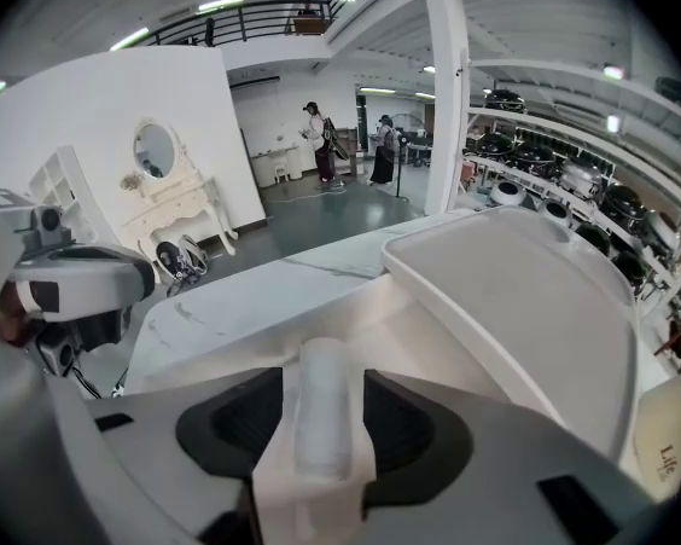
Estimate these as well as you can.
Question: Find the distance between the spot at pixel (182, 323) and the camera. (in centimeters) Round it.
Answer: Approximately 19 cm

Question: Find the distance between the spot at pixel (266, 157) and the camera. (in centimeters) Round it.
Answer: Approximately 375 cm

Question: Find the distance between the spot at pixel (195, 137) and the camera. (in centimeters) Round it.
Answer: Approximately 126 cm

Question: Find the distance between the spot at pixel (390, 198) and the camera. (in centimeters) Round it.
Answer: Approximately 258 cm

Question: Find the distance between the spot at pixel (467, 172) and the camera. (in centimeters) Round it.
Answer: Approximately 358 cm

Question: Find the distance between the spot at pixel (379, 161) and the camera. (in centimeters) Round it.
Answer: Approximately 335 cm

